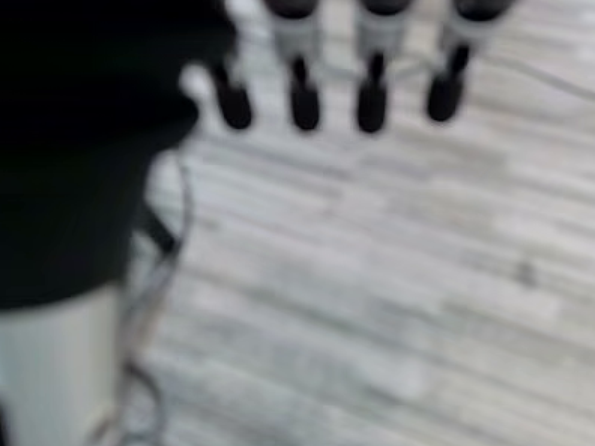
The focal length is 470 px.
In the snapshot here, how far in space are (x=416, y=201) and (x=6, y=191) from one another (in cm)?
65.5

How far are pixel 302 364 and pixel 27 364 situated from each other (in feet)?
1.755

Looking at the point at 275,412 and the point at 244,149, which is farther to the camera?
the point at 244,149

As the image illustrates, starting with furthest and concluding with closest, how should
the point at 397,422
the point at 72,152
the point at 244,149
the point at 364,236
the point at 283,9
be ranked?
the point at 244,149 → the point at 364,236 → the point at 397,422 → the point at 283,9 → the point at 72,152

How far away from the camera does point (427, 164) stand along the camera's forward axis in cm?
71.5

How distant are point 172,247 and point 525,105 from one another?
0.599 metres

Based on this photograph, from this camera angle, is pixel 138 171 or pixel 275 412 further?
pixel 275 412

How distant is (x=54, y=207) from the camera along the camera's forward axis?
2.74 inches

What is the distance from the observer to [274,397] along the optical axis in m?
0.579

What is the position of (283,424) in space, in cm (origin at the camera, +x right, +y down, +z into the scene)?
(-1.5, 23.4, 56.3)

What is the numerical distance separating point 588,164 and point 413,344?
394 millimetres

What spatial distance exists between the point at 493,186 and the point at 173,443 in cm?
54.3

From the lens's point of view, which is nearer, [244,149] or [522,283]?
[522,283]

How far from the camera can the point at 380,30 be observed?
0.427 feet

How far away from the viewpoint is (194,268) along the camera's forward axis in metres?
0.677

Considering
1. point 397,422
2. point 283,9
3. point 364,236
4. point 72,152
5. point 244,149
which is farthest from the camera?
point 244,149

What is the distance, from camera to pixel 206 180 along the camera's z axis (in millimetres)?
748

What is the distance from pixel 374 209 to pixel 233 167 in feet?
0.763

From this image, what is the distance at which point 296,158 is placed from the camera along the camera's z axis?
74.8cm

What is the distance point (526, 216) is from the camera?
0.650 m

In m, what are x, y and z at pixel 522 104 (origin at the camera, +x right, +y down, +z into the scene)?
(0.374, -0.198, 0.751)

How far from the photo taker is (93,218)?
73 millimetres

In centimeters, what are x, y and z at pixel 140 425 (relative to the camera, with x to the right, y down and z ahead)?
(-18.2, 23.8, 58.8)
